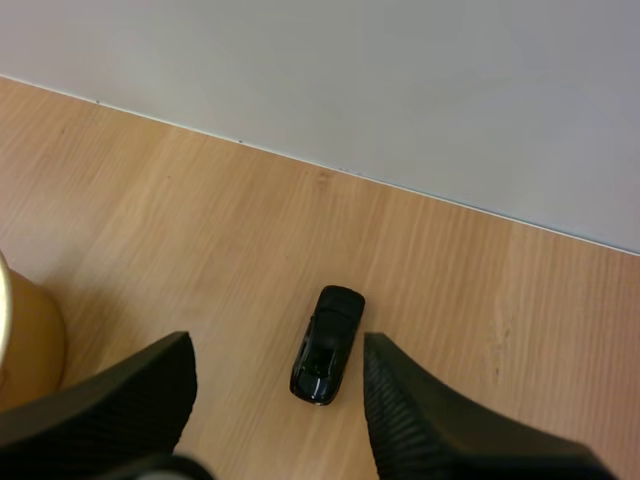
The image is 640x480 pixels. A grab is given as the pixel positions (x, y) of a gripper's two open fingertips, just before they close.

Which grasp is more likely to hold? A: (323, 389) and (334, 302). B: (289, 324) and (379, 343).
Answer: B

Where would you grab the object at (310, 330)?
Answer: [[289, 331], [370, 358]]

